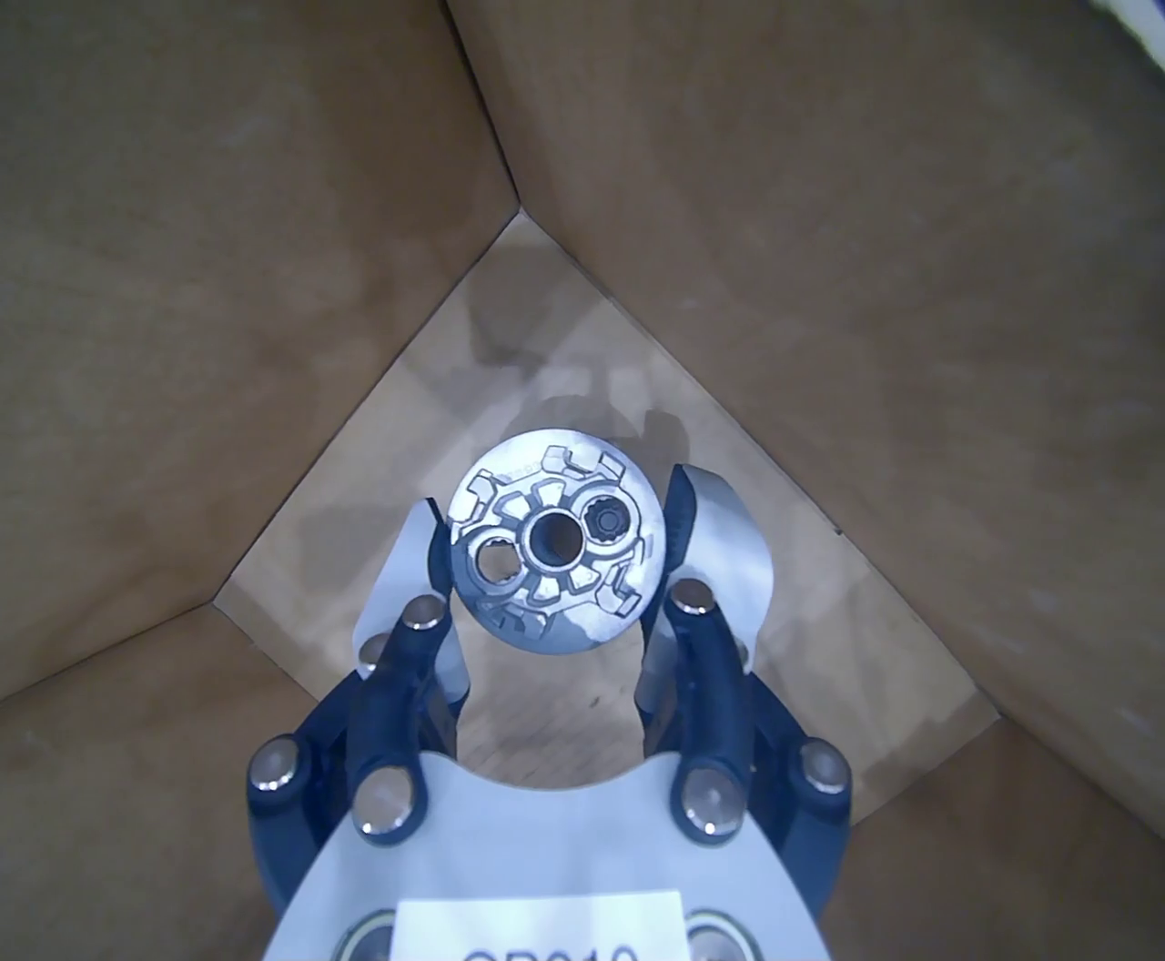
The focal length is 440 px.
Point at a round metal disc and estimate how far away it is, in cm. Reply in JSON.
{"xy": [555, 569], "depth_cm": 10.4}
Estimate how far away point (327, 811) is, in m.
0.066
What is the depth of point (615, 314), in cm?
16.7
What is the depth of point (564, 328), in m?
0.169
